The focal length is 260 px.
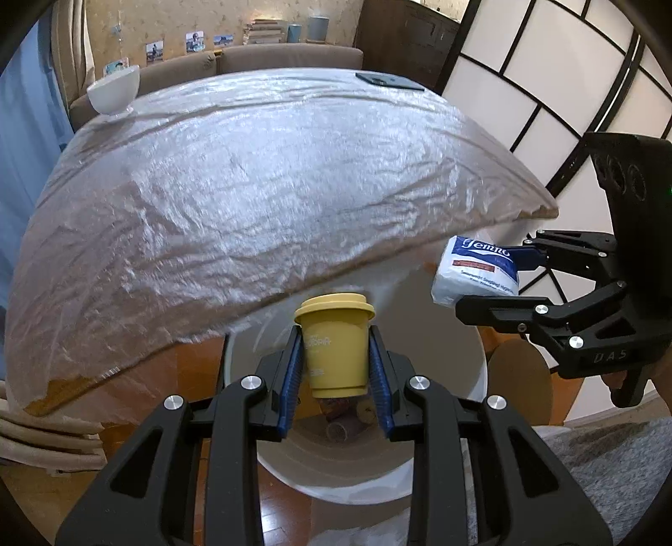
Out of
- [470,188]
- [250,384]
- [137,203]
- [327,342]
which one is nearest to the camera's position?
[250,384]

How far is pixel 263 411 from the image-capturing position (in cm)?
6.9

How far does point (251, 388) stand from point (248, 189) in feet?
0.45

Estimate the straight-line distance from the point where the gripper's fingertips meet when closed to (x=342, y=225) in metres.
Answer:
0.07

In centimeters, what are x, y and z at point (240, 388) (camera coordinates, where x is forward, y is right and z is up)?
(7.3, -2.9, -3.6)

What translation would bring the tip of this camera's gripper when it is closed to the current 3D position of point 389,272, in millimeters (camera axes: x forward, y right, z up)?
(34, 37, 37)

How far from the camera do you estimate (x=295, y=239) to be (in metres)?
0.15

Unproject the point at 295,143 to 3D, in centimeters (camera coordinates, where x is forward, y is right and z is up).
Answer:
(20.5, -3.3, 11.6)

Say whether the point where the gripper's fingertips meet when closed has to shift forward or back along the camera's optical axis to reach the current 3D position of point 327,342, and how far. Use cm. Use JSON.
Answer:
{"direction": "back", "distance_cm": 2.6}

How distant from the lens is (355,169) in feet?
0.65

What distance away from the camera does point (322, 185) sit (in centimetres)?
17.9

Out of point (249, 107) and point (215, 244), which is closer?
point (215, 244)

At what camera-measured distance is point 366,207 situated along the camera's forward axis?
175 millimetres

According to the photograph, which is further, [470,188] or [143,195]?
[470,188]

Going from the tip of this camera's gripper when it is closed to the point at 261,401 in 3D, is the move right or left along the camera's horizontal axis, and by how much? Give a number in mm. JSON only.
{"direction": "left", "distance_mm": 22}

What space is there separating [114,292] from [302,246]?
119 mm

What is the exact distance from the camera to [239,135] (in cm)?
20.2

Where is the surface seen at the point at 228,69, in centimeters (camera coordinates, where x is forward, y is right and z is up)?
(101.6, -58.2, 115.7)

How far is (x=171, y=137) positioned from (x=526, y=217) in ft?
1.25

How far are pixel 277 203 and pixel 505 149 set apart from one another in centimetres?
39.5

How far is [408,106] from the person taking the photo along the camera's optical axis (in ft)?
1.03

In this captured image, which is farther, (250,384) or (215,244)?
(215,244)

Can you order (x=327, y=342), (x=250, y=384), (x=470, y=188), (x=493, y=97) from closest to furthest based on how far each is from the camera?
(x=250, y=384), (x=327, y=342), (x=470, y=188), (x=493, y=97)

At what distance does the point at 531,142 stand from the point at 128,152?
3.996 feet

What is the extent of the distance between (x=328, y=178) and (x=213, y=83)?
304 millimetres

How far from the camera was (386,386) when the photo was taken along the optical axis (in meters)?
0.08

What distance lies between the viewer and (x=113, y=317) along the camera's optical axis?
104 mm
